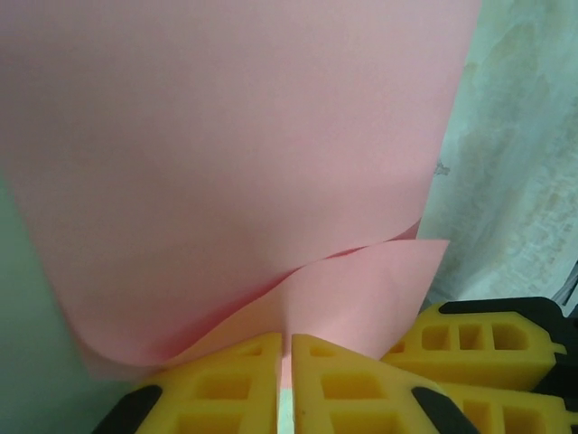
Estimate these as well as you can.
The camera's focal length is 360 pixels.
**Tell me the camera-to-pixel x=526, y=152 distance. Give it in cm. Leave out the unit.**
15.6

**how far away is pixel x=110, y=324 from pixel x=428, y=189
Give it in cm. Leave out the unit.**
9.2

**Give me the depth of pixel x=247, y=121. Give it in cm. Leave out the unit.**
6.0

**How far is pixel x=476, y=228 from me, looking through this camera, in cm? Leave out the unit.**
15.5

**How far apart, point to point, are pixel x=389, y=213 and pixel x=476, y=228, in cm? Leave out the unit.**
8.0

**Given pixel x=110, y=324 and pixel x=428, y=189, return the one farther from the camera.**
pixel x=428, y=189

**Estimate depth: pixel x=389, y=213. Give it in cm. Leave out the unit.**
9.8

